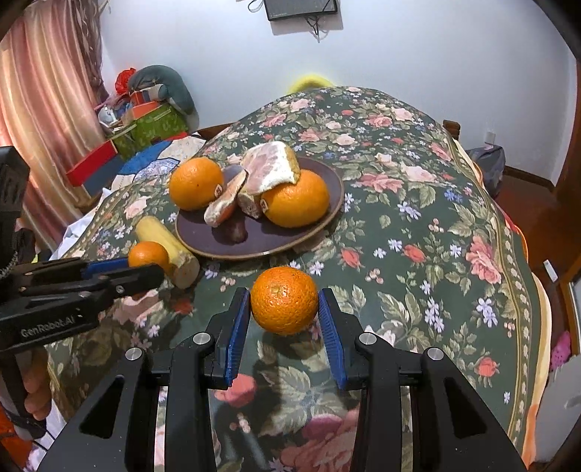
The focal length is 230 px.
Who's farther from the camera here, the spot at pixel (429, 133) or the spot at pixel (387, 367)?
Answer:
The spot at pixel (429, 133).
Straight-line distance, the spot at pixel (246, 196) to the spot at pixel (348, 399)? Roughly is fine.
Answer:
Approximately 20 centimetres.
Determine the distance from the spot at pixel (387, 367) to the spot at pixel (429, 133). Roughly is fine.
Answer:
Approximately 51 centimetres.
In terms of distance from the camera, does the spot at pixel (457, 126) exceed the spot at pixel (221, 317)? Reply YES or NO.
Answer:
YES.
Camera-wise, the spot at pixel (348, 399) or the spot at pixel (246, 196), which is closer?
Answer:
The spot at pixel (348, 399).
